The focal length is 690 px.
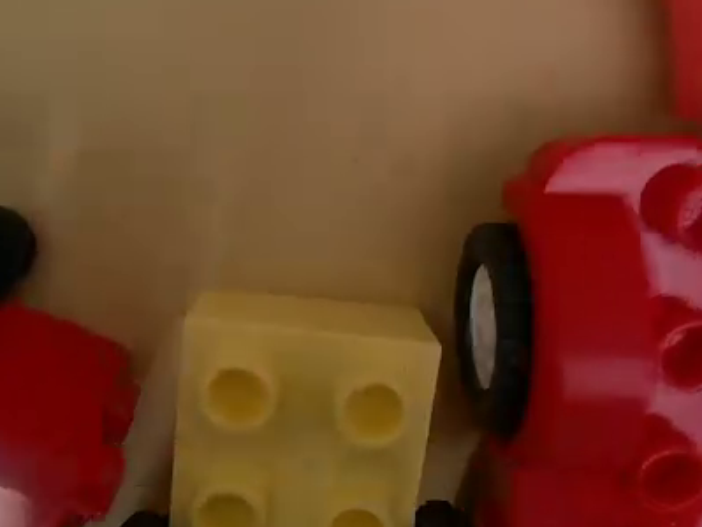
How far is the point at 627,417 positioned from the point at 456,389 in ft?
0.12

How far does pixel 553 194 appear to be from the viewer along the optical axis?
8.0 cm

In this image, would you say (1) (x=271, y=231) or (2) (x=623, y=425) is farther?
(1) (x=271, y=231)

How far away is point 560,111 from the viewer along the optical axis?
9.7 centimetres

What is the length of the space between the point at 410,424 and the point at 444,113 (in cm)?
4.3

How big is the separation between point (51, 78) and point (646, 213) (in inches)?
3.12

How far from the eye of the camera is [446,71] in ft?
0.31

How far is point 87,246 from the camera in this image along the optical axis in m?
0.10

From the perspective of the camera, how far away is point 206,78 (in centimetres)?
9.5

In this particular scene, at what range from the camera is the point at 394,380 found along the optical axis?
8.4 centimetres

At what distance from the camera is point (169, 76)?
0.10 metres

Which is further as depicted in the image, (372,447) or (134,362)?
(134,362)

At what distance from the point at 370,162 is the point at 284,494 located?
0.05 meters

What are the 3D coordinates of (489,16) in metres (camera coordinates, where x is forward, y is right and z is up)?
(0.094, 0.018, 0.033)

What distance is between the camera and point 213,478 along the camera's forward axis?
0.08 meters

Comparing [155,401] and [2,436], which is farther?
[155,401]

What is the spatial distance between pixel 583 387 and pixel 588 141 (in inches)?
1.09

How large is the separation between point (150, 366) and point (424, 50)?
6.2 cm

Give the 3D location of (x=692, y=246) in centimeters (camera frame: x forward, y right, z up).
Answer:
(8.1, 3.8, 0.2)

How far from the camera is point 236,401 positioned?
84 millimetres

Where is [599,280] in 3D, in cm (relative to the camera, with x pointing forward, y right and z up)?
(7.4, 2.6, -0.2)
